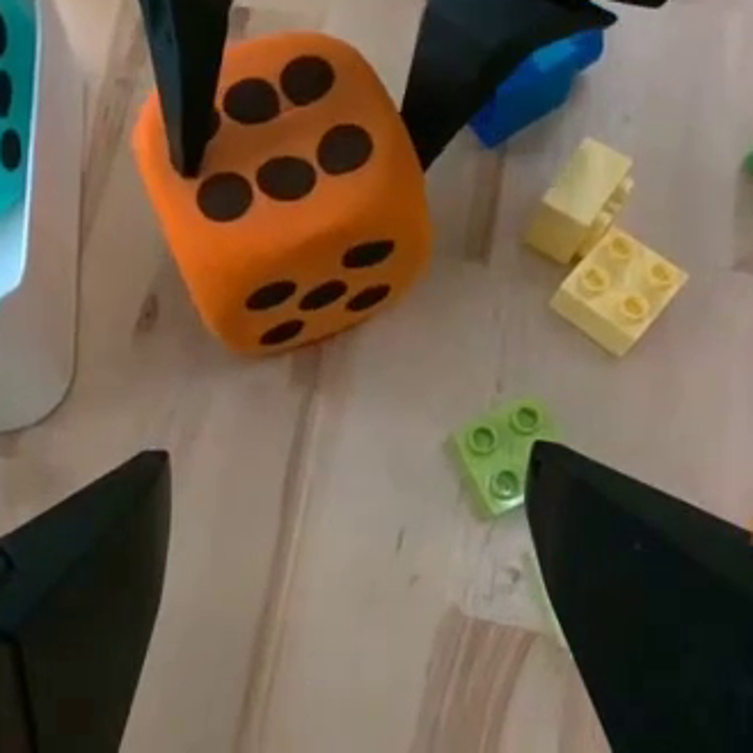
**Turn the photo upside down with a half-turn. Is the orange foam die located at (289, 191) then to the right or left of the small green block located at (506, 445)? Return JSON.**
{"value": "right"}

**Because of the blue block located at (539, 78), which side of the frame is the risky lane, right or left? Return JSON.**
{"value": "right"}

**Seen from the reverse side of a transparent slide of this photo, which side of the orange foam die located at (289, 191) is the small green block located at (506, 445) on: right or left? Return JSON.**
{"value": "left"}

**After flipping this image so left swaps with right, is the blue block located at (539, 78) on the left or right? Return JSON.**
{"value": "left"}

